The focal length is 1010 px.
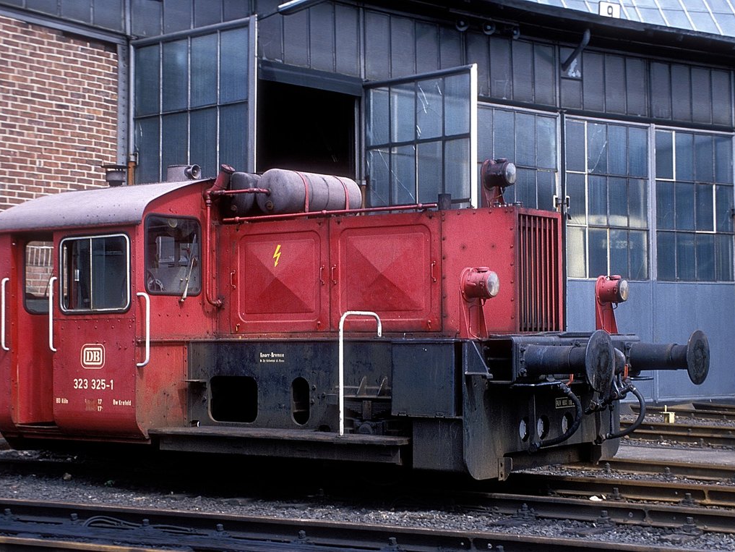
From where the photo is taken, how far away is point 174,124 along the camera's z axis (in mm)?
14232

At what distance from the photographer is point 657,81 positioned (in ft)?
65.0

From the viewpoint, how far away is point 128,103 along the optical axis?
14303mm

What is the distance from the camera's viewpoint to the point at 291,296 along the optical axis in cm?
916

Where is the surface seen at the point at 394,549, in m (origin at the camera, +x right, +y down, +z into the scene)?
(0.18, 1.78, 6.54)

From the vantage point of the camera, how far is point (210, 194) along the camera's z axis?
9.43 m

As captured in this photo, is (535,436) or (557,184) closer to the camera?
(535,436)

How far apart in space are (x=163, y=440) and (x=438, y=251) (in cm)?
297

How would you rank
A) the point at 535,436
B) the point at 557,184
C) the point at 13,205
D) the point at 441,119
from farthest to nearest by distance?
the point at 557,184, the point at 441,119, the point at 13,205, the point at 535,436

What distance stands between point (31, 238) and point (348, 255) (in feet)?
10.6

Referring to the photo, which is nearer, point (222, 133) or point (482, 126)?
point (222, 133)

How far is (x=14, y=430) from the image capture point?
9826 mm

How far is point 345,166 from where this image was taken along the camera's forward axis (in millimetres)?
18216

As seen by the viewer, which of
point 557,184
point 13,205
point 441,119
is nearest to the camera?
point 13,205

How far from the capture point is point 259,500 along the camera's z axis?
8.72 m

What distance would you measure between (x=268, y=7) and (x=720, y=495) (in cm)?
1012

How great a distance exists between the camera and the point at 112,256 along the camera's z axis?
897 cm

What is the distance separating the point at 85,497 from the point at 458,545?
3857 millimetres

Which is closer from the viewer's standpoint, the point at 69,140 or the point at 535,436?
the point at 535,436

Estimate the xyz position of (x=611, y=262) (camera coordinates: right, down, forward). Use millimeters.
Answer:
(4643, -248, 19218)

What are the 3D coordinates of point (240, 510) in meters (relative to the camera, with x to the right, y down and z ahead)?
(-1.05, 1.93, 8.26)

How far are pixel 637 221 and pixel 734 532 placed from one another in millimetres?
13181

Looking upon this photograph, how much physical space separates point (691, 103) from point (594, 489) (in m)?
13.5
